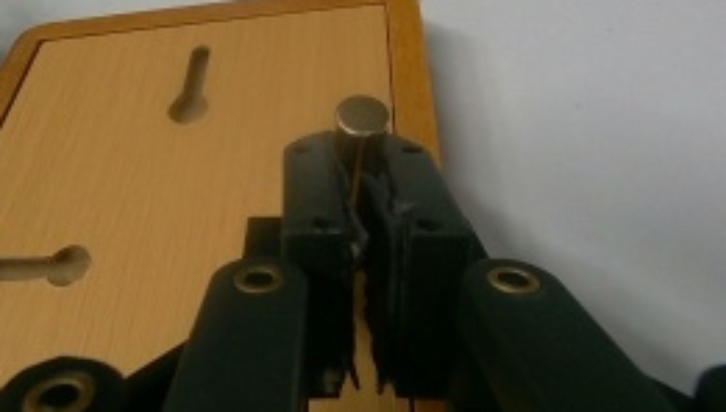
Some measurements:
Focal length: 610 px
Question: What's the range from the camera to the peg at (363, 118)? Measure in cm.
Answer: 9.8 centimeters

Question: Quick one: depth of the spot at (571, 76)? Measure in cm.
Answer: 15.7 centimeters

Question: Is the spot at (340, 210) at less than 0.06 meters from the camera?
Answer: nope

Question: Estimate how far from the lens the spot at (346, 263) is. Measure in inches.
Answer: 3.0 inches

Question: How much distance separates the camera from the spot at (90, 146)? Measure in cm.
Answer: 13.5 centimeters

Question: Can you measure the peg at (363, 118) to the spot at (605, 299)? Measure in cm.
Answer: 6.2 centimeters

